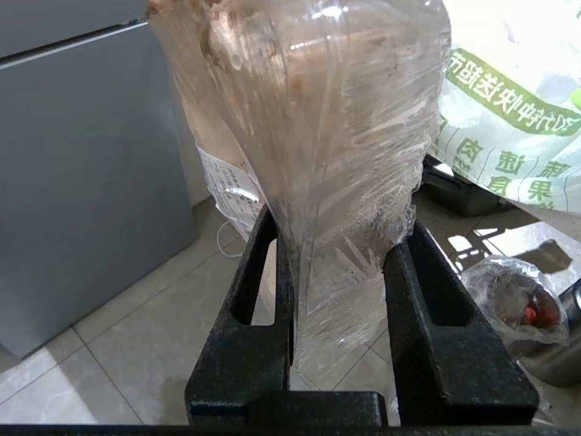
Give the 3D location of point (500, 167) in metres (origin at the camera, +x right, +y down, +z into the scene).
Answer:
(0.222, -0.054, 0.411)

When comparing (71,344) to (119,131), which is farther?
(71,344)

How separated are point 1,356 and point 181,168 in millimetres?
715

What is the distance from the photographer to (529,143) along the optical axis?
0.395 m

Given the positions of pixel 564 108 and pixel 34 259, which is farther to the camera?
pixel 34 259

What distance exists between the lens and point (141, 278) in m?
1.275

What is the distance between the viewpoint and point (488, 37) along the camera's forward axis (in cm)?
39.6

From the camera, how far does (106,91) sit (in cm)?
82.4

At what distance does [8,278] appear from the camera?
0.914 metres

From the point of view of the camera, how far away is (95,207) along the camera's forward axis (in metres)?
0.971

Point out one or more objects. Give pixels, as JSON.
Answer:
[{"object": "printed white label", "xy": [229, 182]}]

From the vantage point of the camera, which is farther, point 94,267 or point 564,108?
point 94,267

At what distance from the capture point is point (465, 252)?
140.9 centimetres

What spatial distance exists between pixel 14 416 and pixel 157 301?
16.96 inches

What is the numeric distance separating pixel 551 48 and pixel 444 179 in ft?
3.447

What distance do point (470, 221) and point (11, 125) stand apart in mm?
1444

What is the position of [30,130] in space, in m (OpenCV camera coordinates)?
(-0.492, -0.166, 0.759)

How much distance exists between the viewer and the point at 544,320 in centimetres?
100.2
